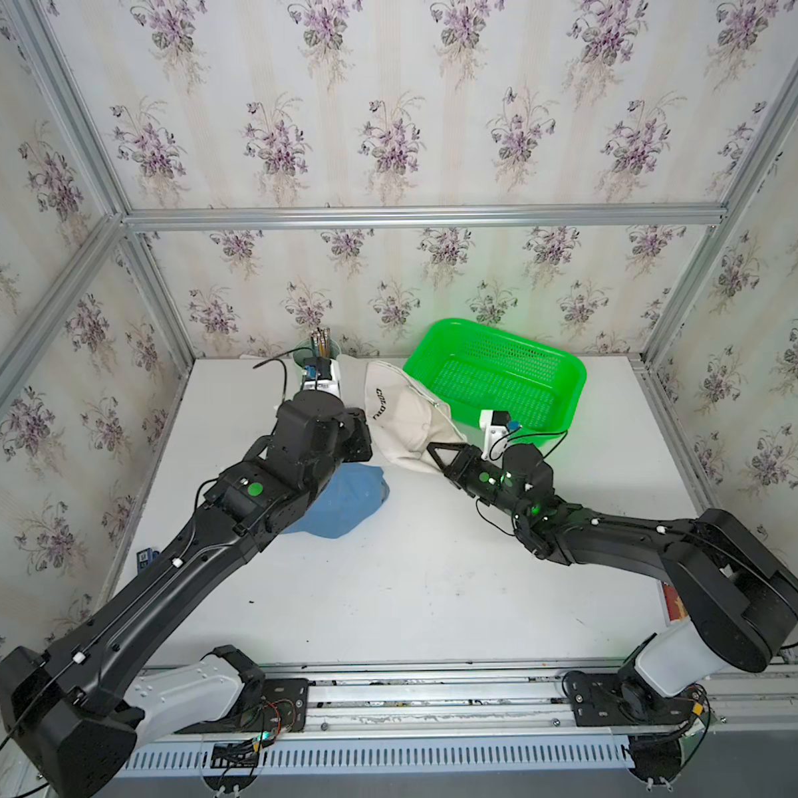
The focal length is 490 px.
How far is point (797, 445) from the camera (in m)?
0.858
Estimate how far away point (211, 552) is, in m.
0.453
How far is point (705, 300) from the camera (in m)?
1.074
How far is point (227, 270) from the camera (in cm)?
108.0
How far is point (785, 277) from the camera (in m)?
0.868
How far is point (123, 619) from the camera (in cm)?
41.0
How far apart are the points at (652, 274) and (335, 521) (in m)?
0.879
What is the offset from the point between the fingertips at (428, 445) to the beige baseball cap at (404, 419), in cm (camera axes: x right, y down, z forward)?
-4.1, -4.4, 2.2
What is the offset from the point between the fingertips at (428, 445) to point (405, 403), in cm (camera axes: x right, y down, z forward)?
-4.0, -7.1, 2.6
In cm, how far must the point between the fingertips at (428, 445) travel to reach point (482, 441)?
10.2
